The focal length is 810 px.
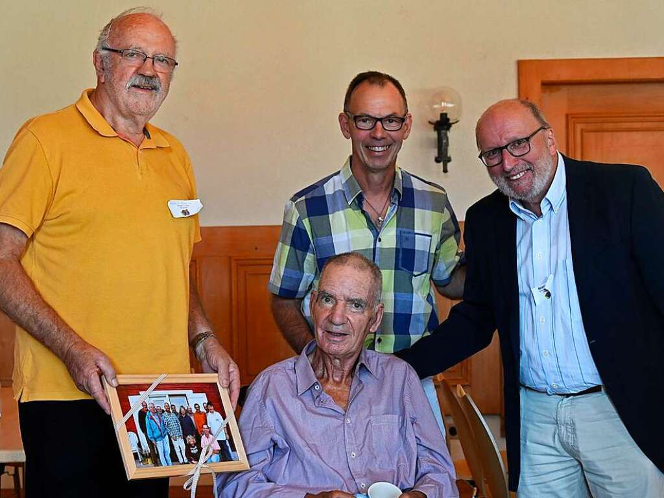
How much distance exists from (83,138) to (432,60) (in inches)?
108

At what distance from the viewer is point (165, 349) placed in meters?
2.19

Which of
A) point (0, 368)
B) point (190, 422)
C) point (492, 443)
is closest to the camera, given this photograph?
point (190, 422)

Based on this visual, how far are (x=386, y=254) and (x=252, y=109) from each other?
199 cm

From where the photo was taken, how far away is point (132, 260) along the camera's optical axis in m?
2.13

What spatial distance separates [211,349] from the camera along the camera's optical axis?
7.58 feet

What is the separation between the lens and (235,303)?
14.6ft

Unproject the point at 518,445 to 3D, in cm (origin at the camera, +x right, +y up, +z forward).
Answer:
(57, -60, 248)

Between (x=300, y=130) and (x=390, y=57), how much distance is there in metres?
0.64

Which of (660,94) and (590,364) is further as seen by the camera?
(660,94)

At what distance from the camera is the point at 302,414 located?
88.9 inches

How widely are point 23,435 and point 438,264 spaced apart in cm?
147

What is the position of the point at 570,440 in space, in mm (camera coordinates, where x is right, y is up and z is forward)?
(686, -550, 2332)

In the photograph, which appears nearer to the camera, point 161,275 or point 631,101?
point 161,275

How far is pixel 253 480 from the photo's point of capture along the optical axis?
85.9 inches

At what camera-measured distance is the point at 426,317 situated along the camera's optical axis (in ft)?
8.95

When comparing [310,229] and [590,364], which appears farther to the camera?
[310,229]

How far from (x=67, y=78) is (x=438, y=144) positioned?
205 centimetres

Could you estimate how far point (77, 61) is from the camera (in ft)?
14.5

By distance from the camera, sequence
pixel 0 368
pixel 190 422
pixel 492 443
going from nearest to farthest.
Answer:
1. pixel 190 422
2. pixel 492 443
3. pixel 0 368

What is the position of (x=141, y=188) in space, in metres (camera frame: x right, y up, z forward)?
(-0.51, 0.16, 2.17)

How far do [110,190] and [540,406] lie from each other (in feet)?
4.52

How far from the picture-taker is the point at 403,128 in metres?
2.68
